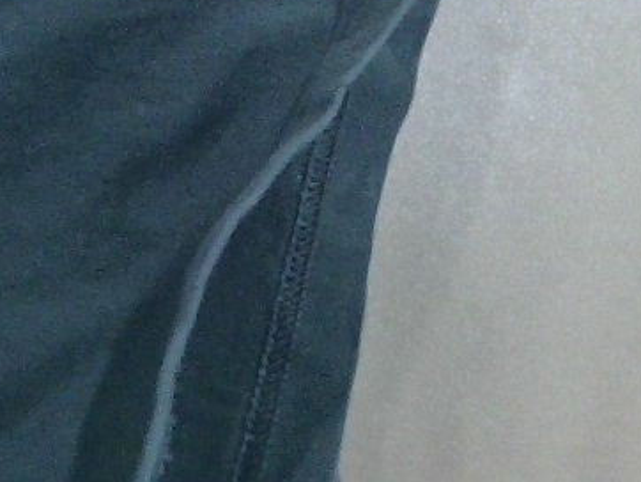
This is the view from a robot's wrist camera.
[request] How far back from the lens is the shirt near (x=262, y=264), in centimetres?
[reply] 18.5 centimetres.
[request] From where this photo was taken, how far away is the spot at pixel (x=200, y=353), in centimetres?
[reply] 17.9 centimetres.
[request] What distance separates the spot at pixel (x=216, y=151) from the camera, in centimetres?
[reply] 18.5 centimetres.
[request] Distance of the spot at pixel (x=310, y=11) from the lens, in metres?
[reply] 0.193 metres.
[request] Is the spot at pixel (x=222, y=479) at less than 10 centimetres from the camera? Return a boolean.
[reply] False
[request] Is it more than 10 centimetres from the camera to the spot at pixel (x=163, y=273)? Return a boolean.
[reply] True
